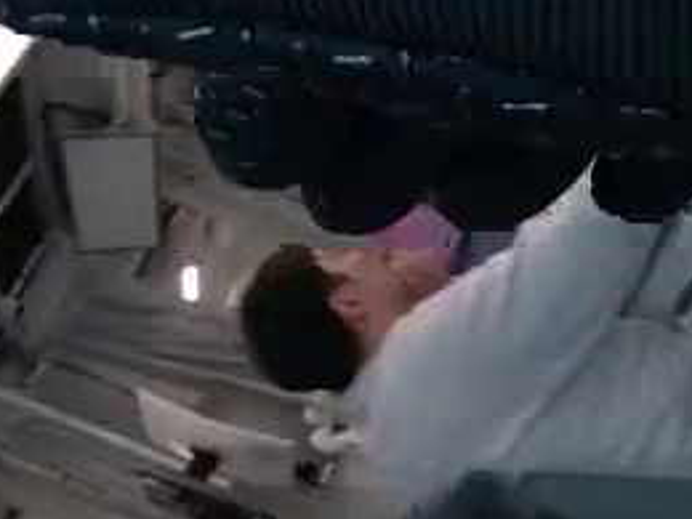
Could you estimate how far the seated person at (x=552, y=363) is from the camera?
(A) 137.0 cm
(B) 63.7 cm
A
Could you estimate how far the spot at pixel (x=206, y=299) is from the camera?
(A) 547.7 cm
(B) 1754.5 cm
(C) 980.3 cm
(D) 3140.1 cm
A
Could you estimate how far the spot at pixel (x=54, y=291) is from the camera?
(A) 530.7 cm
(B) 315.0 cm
A
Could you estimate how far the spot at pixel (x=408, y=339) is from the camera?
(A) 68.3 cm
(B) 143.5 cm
B
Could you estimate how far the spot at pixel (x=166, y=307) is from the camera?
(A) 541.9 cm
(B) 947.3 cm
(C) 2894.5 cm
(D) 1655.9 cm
A
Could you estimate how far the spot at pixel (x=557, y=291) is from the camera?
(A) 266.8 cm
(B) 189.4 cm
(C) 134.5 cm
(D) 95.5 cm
C
